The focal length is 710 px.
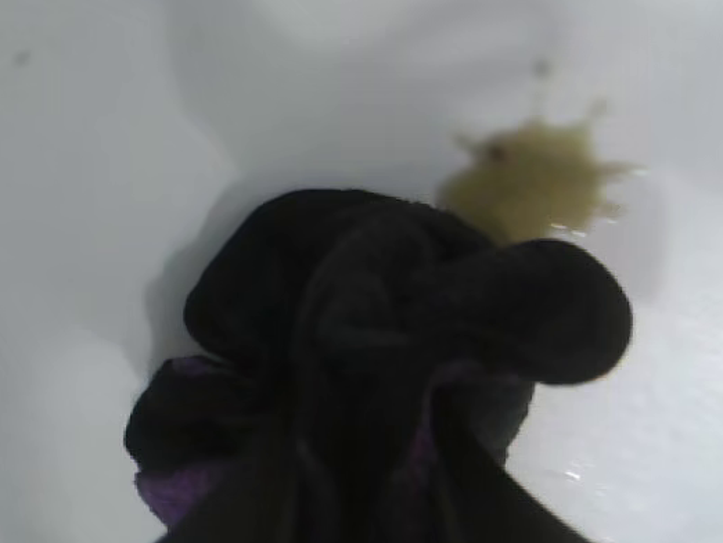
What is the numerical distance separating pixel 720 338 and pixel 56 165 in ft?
0.460

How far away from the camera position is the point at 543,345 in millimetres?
112

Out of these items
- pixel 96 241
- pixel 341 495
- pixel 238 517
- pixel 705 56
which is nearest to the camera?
pixel 238 517

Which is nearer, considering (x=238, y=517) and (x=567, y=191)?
(x=238, y=517)

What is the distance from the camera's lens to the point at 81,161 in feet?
0.490

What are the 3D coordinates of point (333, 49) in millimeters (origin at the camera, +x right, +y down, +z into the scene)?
(-5, -43, 136)

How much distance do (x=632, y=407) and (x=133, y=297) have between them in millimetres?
108

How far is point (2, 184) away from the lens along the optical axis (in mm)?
153

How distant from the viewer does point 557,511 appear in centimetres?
15.7

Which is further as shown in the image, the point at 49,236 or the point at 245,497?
the point at 49,236

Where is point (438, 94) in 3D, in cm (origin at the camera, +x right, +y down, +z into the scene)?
(1.5, -3.4, 13.6)

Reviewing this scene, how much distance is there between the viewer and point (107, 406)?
164 mm

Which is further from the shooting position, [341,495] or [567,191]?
[567,191]

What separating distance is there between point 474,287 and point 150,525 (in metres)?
0.107

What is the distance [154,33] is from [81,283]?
0.186 ft

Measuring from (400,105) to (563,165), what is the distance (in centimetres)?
3.3

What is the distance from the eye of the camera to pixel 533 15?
0.130 m

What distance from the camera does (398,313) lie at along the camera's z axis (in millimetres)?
114

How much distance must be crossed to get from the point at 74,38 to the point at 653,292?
0.126 meters

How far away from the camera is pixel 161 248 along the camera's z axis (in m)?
0.152

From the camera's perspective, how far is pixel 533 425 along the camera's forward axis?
0.499 feet

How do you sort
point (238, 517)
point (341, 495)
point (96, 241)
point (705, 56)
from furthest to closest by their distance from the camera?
point (96, 241), point (705, 56), point (341, 495), point (238, 517)

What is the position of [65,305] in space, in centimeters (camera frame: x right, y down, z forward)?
(-6.6, 0.8, 15.9)
